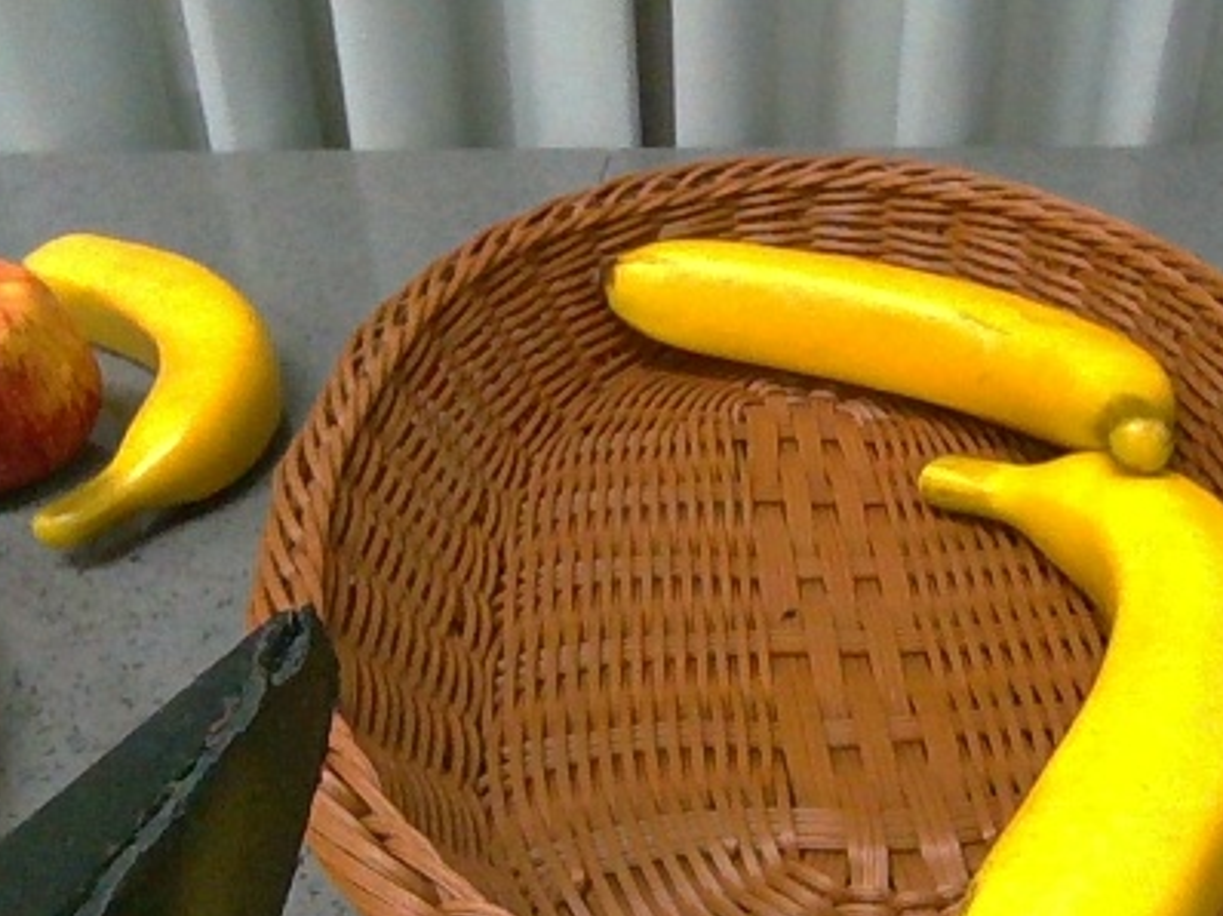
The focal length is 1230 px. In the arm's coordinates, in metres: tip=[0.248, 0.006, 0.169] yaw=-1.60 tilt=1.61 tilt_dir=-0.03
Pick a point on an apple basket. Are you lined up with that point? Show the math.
Apple basket: at (699, 717)
Going straight down, the gripper lands: below the picture
Gap right in the picture ≈ -0.011 m
Gap up in the picture ≈ 0.134 m
Picture right, in the arm's axes = (cos(yaw), sin(yaw)) = (cos(-1.60), sin(-1.60)) = (-0.029, -1.000)
Picture up, in the arm's axes = (-sin(yaw), cos(yaw)) = (1.000, -0.029)
Move = gap right * picture right + gap up * picture up = -0.011 * (-0.029, -1.000) + 0.134 * (1.000, -0.029) = (0.134, 0.007) m
New position = tip + move = (0.248, 0.006) + (0.134, 0.007) = (0.382, 0.013) m
Length of the move = sqrt(0.134^2 + 0.007^2) = 0.134 m
Lined up (within 0.02 m)? 0.134 >= 0.02, so no
